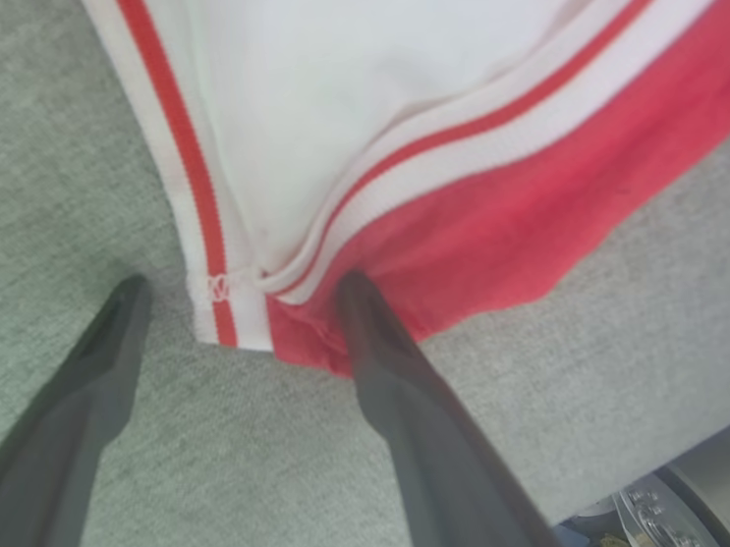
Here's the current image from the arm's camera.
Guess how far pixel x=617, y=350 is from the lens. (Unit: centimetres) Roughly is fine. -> 13 cm
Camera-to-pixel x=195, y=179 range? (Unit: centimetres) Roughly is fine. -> 8 cm
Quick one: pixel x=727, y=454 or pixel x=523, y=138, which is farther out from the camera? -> pixel x=727, y=454
